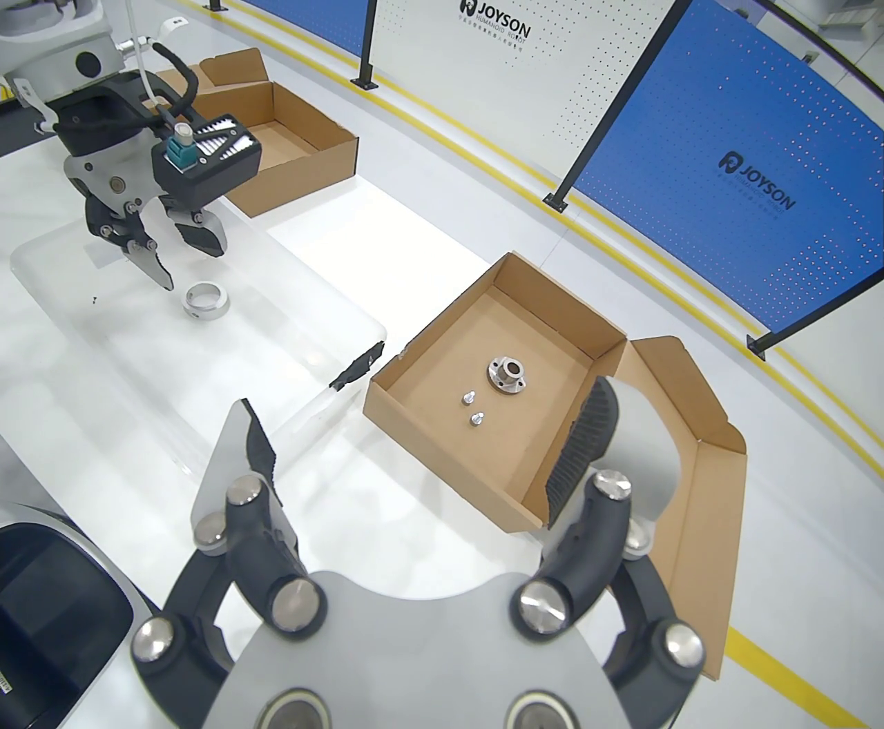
Q: What is the depth value of the black clip, in millimetres? Reply in plain English.
A: The black clip sits about 295 millimetres away.
Q: What distance is the flanged metal hub from the camera at, in millimetres? Reply in plain English.
A: About 433 millimetres from the camera.
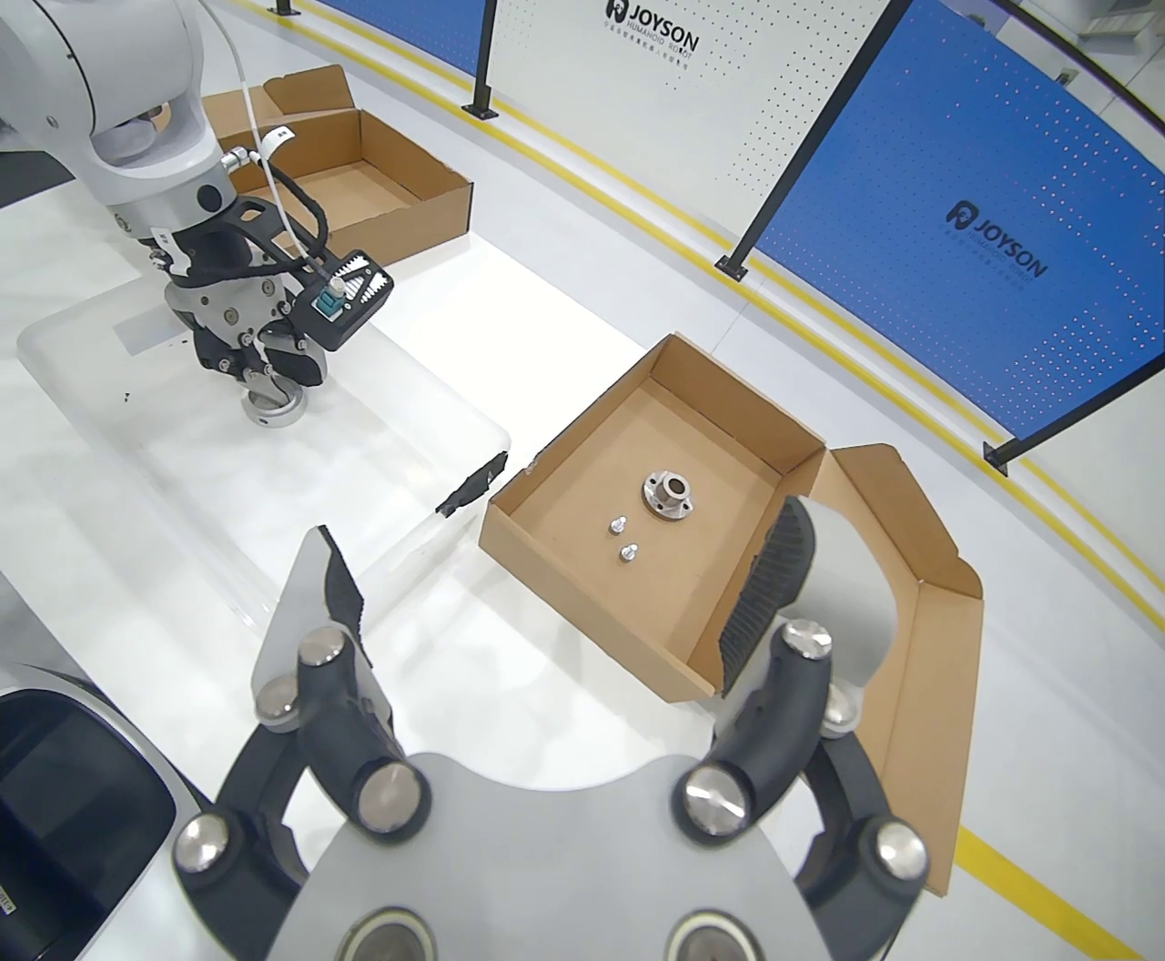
Q: What is the depth value of the flanged hub, in millimetres? Reply in plain English.
A: The flanged hub sits about 433 millimetres away.
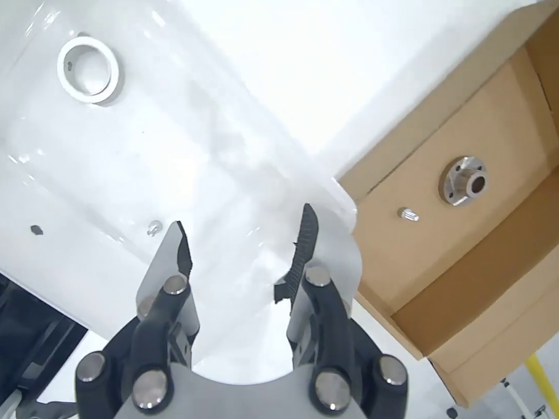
Q: What is the depth value of the metal flange, in millimetres? Reply in plain English.
A: The metal flange sits about 259 millimetres away.
